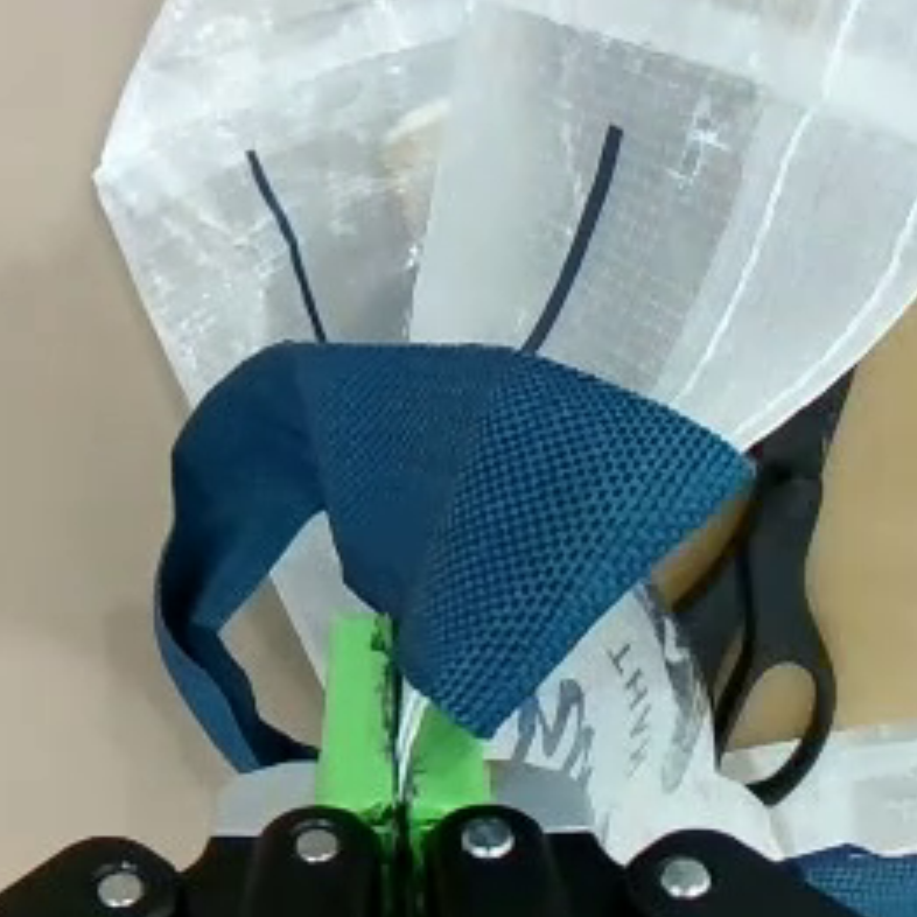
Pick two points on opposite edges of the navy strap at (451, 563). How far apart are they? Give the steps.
Actual size: about 4.1 cm
Endpoints: (451, 348), (451, 712)
Apparent size = 712 - 348 = 364 px
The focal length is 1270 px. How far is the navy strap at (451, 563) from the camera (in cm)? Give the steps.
Distance from the camera = focal length * actual size / apparent size = 1270 * 4.1 / 364 = 14.3 cm
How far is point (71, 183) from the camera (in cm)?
27.3
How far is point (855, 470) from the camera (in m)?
0.291
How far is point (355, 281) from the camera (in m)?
0.303
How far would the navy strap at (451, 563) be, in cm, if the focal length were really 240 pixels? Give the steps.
Distance from the camera = focal length * actual size / apparent size = 240 * 4.1 / 364 = 2.7 cm
